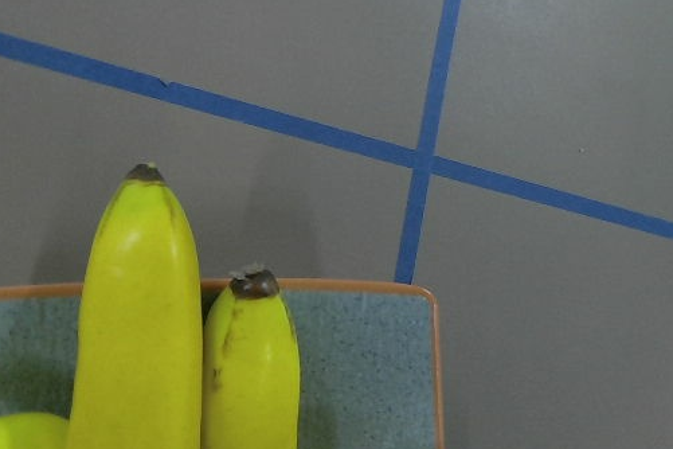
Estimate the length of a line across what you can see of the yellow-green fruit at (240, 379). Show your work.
Physical size ≈ 3.2 cm
Edges: (204, 378), (298, 381)
Size in pixels = √((298 − 204)² + (381 − 378)²) = 94 px
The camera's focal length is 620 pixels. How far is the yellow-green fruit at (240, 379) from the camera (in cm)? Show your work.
Distance = focal length × physical size ÷ size in pixels = 620 × 3.2 ÷ 94 = 21.1 cm
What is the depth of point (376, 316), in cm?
24.9
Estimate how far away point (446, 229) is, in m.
0.329
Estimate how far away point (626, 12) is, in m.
0.392
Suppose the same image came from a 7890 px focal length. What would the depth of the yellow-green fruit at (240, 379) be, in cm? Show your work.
Distance = focal length × physical size ÷ size in pixels = 7890 × 3.2 ÷ 94 = 268.6 cm
